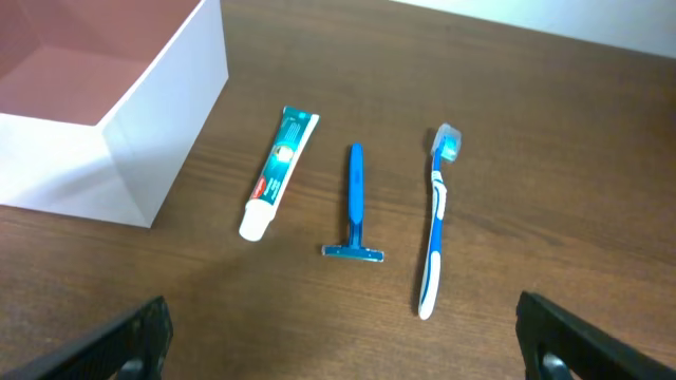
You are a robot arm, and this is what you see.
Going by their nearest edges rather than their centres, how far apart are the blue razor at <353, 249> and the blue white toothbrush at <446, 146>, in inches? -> 1.1
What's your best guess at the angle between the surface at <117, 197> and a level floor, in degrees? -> 89
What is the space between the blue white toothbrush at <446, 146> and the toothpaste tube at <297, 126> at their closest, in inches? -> 4.3
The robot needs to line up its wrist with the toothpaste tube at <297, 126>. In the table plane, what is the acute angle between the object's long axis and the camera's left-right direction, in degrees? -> 82
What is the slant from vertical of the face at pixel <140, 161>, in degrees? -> 2
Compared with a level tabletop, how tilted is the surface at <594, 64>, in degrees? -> 0
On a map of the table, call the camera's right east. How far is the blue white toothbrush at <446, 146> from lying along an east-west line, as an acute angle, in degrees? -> 71
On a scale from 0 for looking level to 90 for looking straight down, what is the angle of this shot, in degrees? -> 51
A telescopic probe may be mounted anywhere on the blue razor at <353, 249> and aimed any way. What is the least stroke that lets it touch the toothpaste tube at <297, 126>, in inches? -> 1.5
